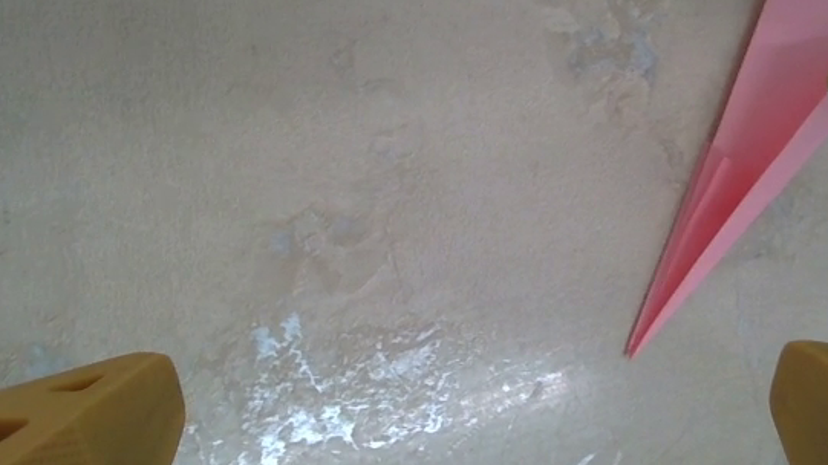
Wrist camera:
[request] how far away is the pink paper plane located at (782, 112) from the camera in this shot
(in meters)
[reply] 0.280
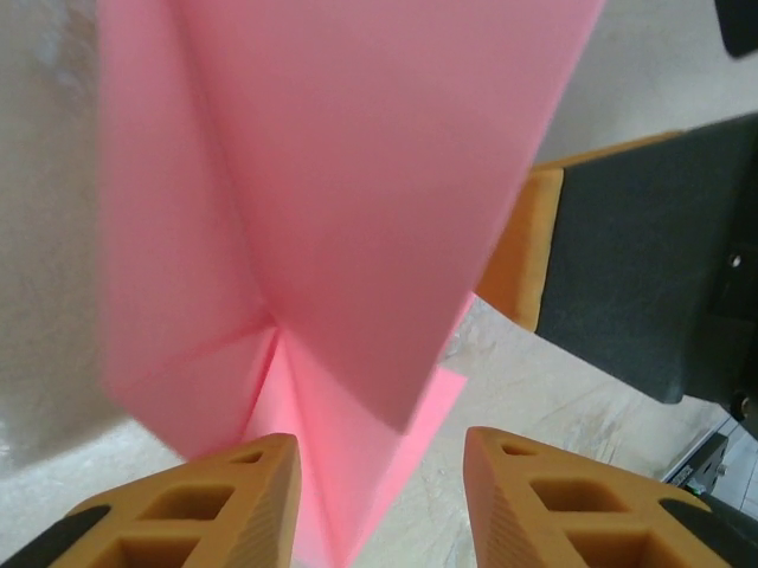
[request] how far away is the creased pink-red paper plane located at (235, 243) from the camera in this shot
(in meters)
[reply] 0.103
